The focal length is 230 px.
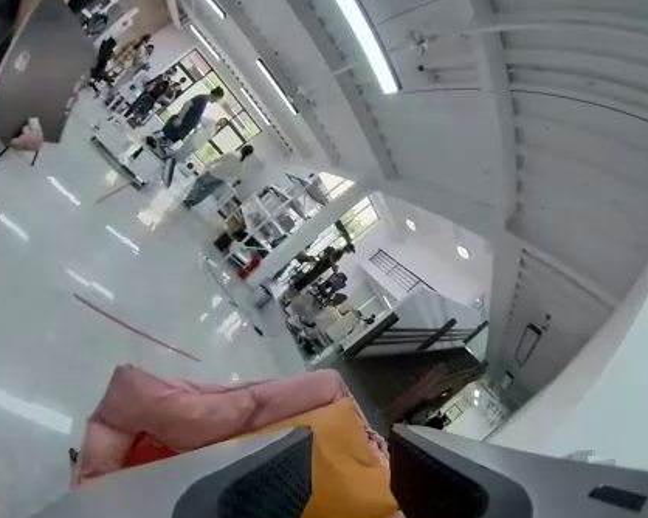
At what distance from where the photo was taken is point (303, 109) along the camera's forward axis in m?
4.08

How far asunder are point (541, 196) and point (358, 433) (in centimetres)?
221.0

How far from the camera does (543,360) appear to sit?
2.25 meters

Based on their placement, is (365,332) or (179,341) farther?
(365,332)

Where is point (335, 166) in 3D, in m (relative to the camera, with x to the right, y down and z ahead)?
(0.213, -1.913, 4.818)

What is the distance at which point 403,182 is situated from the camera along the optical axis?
10.881 feet

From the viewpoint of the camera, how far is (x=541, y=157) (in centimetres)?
130.1

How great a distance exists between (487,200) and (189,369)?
10.129ft

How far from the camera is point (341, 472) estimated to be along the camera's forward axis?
0.41 meters

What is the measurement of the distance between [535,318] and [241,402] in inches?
130.24

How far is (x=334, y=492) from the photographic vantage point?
369mm

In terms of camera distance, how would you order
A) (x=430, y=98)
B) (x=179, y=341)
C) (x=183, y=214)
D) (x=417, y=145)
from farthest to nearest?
(x=183, y=214), (x=417, y=145), (x=430, y=98), (x=179, y=341)

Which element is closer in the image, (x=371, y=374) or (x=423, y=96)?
(x=423, y=96)

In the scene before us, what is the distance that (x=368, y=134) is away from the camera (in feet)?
10.30

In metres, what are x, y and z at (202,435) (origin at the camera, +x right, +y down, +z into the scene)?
(-0.347, 0.451, 0.485)

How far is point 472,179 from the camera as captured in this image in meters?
2.20

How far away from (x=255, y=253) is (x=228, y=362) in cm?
245.2

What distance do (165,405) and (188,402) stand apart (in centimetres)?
6.6

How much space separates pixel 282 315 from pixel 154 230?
1837mm

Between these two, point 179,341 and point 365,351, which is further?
point 365,351

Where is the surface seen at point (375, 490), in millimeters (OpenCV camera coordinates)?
(111, 549, 376)

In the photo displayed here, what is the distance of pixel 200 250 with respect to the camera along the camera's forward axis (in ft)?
10.33

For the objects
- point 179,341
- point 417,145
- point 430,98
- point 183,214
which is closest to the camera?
point 179,341
